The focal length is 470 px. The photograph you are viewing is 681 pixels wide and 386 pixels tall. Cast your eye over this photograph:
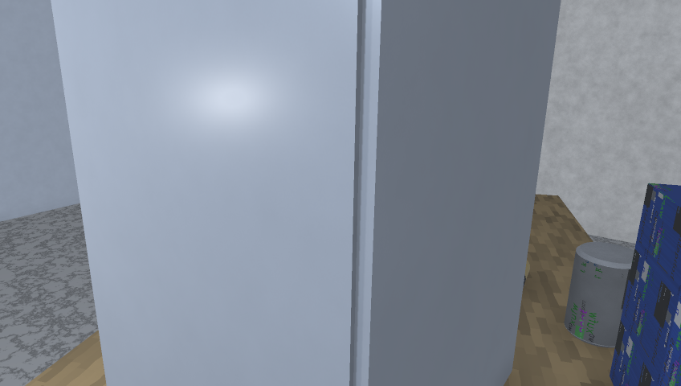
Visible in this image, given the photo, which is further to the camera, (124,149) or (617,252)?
(617,252)

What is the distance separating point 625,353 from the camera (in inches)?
18.74

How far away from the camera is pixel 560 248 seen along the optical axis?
2.839ft

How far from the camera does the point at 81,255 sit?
243.3cm

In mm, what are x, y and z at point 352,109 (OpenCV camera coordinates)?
(5, -35, 200)

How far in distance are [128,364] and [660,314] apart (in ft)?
1.454

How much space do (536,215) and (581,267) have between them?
502 millimetres

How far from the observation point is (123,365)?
0.383 meters

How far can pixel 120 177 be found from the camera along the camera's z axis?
32.2 centimetres

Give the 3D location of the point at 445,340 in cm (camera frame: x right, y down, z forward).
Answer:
(7.1, 10.0, 31.9)

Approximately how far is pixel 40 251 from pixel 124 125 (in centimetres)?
262.4

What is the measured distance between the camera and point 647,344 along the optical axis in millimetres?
423

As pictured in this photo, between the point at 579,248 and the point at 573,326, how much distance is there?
0.097 m

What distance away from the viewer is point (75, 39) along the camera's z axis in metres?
0.318

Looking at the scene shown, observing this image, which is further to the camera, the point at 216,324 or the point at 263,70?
the point at 216,324

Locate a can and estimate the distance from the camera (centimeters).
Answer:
(597, 292), 55.3 centimeters

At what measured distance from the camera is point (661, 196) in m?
0.422

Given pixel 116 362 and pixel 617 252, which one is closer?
pixel 116 362
